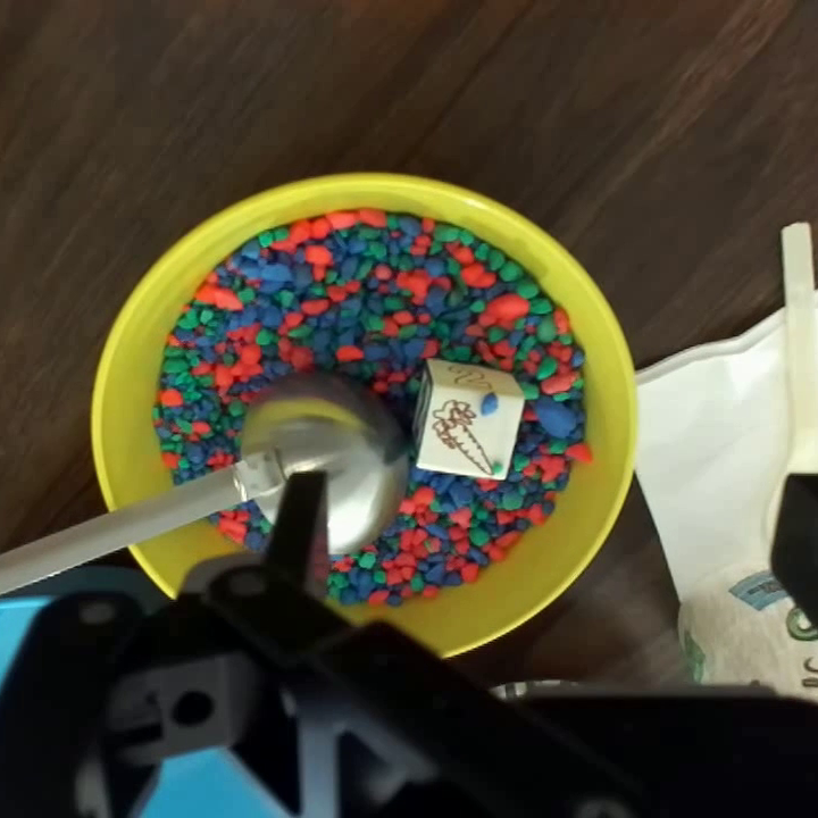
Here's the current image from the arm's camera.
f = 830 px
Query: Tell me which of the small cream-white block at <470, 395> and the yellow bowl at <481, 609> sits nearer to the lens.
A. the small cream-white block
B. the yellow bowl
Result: A.
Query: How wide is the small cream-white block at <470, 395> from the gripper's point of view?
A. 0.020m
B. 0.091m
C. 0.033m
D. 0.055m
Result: C.
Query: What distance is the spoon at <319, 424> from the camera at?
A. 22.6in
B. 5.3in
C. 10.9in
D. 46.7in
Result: C.
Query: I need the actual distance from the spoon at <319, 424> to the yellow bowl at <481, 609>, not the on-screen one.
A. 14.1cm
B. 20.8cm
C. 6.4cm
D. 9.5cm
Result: D.
